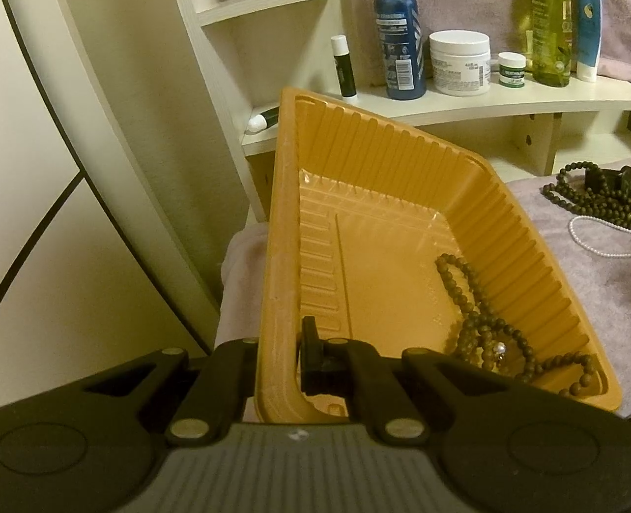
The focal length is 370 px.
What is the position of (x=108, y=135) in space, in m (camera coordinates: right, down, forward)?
(-0.233, -0.134, 0.351)

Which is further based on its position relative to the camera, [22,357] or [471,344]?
[22,357]

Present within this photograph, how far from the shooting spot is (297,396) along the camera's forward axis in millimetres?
92

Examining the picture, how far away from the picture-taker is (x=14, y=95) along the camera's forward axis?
0.819 ft

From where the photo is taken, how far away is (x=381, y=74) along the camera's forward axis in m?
0.34

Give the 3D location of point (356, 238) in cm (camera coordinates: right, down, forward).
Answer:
(2.9, -1.3, 25.9)

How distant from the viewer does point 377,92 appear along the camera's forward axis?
34.3cm

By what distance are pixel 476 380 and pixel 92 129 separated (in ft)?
1.40

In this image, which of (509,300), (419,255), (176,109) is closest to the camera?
(509,300)

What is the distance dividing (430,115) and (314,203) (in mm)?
141

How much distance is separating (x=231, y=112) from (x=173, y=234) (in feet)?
0.75

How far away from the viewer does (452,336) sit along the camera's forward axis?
8.96 inches

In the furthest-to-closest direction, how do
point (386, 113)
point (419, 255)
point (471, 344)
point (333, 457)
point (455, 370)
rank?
point (386, 113)
point (419, 255)
point (471, 344)
point (455, 370)
point (333, 457)

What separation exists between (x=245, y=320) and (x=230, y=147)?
0.508ft

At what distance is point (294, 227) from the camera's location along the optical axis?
0.463 feet

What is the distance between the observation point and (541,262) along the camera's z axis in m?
0.23

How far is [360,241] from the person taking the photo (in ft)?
0.85

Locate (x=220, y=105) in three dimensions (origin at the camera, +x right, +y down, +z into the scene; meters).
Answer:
(-0.082, -0.131, 0.293)

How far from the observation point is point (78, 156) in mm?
359

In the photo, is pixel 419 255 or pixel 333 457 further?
pixel 419 255

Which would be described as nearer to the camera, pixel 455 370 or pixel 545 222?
pixel 455 370

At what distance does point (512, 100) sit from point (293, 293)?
31.1 centimetres
